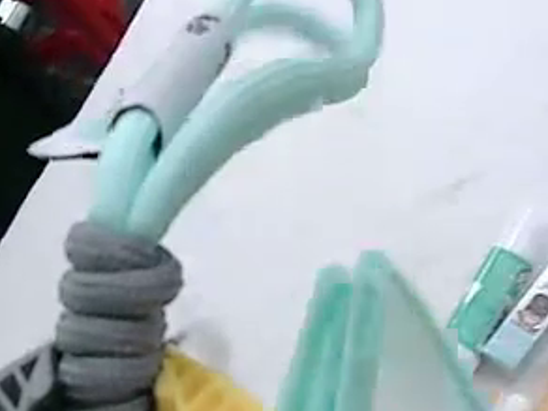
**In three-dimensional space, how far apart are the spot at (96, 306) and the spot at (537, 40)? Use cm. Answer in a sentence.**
distance from the spot at (96, 306) to the spot at (537, 40) is roughly 39.5 cm

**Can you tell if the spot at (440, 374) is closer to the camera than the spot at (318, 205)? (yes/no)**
yes

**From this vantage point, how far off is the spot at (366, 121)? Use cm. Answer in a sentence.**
The camera sees the spot at (366, 121) at a depth of 48.6 cm.

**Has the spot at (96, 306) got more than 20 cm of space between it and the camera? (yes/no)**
no

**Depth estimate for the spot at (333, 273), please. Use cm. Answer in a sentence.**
The camera sees the spot at (333, 273) at a depth of 44.4 cm.

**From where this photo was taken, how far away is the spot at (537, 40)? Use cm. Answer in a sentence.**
The photo places the spot at (537, 40) at a depth of 46.7 cm.

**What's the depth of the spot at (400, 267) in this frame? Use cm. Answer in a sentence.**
In camera coordinates, the spot at (400, 267) has a depth of 43.5 cm.

